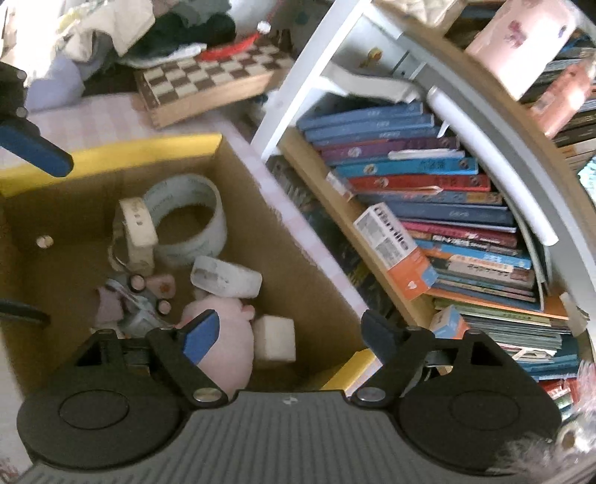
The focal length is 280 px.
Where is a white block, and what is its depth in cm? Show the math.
Location: (276, 337)
Opposite edges: (272, 315), (276, 362)
Span in pixels = √((276 − 272)² + (362 − 315)²) = 47 px
Actual span ≈ 4.1 cm
Depth = focal length × actual span / span in pixels = 280 × 4.1 / 47 = 24.4 cm
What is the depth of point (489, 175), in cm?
29.6
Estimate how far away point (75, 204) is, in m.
0.185
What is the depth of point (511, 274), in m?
0.306
